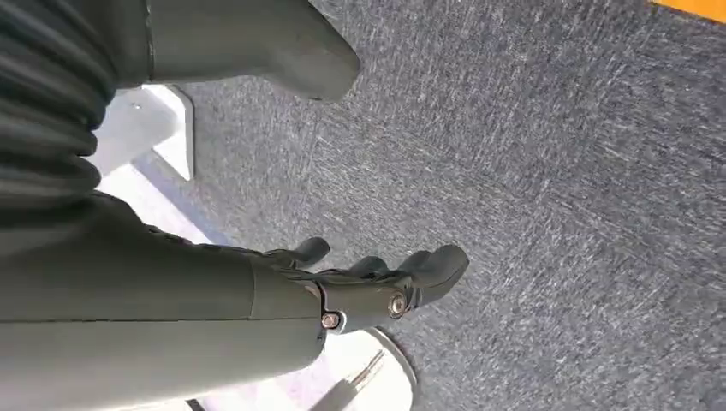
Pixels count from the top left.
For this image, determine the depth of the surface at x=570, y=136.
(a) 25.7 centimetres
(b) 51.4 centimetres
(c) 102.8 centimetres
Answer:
b
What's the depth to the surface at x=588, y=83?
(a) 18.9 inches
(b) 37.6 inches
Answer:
a
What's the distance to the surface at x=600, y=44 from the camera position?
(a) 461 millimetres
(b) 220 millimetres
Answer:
a
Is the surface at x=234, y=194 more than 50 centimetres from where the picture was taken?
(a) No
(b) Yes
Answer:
b
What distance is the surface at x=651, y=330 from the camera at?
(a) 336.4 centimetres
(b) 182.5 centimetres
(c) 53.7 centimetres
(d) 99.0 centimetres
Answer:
c
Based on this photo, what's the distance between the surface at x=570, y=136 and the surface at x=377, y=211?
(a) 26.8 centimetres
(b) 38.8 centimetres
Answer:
b
